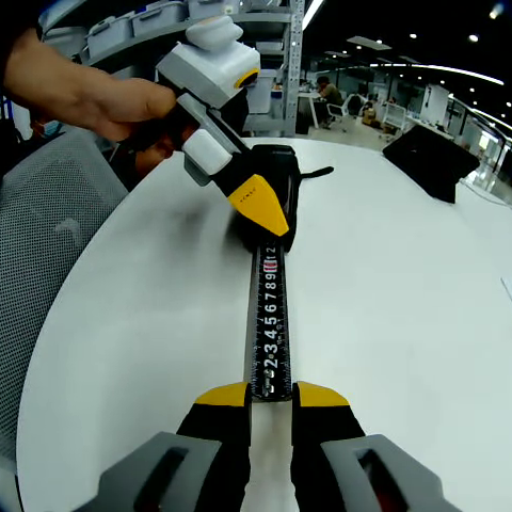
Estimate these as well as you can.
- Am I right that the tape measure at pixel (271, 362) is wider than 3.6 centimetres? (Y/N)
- N
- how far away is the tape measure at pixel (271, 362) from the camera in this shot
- I'd say 12.1 centimetres.
